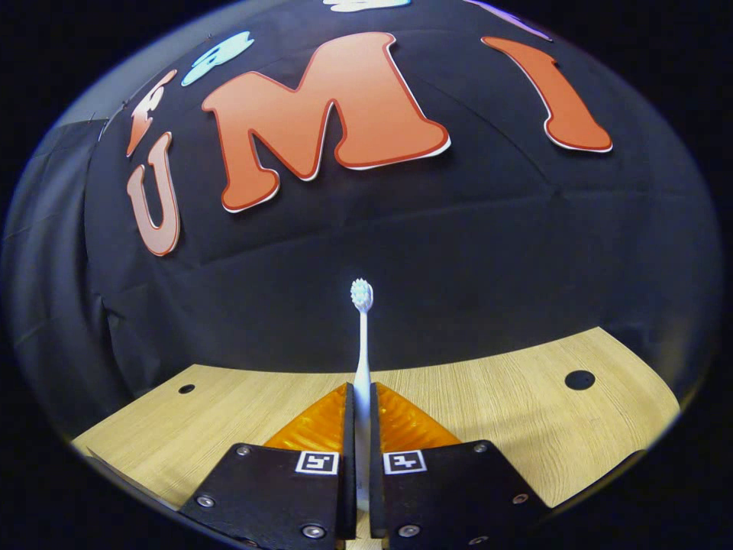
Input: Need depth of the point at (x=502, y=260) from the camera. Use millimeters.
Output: 326 millimeters
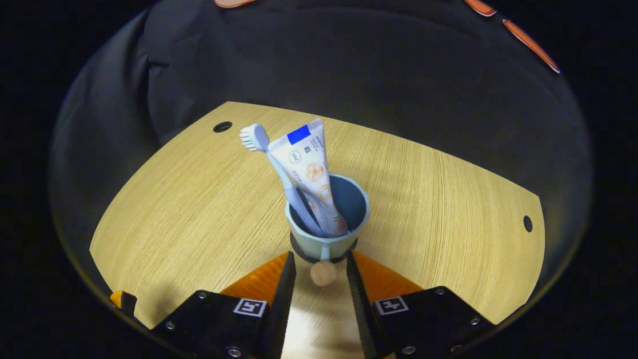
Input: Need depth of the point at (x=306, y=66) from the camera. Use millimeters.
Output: 338 millimeters
